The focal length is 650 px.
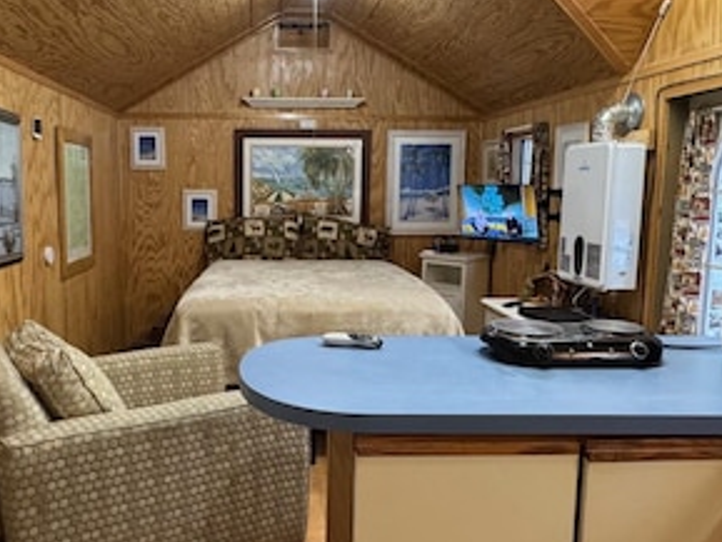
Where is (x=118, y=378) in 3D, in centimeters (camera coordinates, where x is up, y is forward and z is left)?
(-44, 259, 102)

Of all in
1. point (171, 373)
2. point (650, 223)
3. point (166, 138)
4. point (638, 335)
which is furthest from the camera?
point (166, 138)

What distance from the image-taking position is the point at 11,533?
1851mm

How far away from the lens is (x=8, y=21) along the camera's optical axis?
248 centimetres

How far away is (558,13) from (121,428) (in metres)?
2.77

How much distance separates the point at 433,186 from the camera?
19.0 ft

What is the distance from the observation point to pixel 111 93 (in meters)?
4.48

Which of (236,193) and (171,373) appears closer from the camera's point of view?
(171,373)

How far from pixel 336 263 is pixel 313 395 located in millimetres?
3726

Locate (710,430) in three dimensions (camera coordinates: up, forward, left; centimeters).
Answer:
(-35, 155, -74)

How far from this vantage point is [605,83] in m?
3.72

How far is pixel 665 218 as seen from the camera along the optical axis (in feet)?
10.8

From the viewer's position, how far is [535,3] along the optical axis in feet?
10.9

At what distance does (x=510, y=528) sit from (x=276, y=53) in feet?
15.6

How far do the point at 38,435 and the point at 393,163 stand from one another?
4313 mm

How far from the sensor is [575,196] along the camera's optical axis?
11.5 ft

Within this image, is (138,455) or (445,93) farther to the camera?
(445,93)

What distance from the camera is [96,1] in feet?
9.29

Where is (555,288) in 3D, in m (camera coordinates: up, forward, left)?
(-0.10, 4.04, -1.09)

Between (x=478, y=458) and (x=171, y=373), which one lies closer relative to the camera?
(x=478, y=458)

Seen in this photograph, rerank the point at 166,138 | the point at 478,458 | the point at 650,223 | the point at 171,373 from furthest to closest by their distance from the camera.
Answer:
the point at 166,138 → the point at 650,223 → the point at 171,373 → the point at 478,458

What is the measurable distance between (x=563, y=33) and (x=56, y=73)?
272cm

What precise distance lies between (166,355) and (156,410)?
0.71 meters
